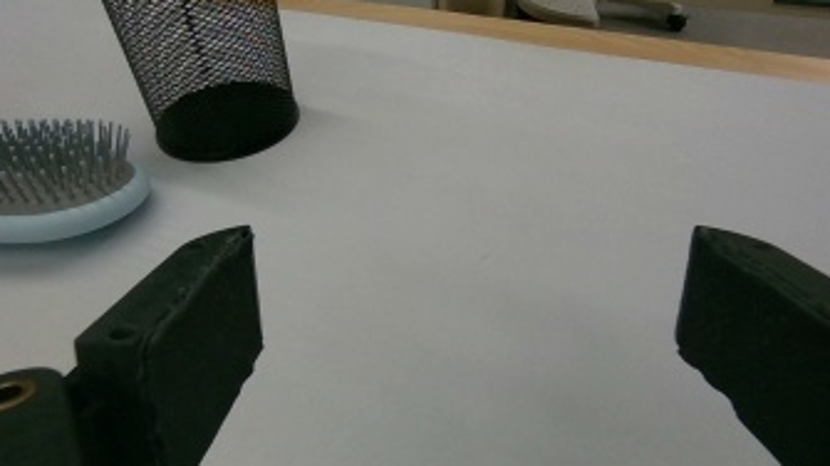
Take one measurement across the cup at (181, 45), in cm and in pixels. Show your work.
True size ≈ 7.5 cm
Edges: (126, 54), (280, 30)
Apparent size = √((280 - 126)² + (54 - 30)²) = 156 px
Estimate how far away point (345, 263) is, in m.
0.229
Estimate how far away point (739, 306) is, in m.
0.084
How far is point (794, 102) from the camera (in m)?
0.317
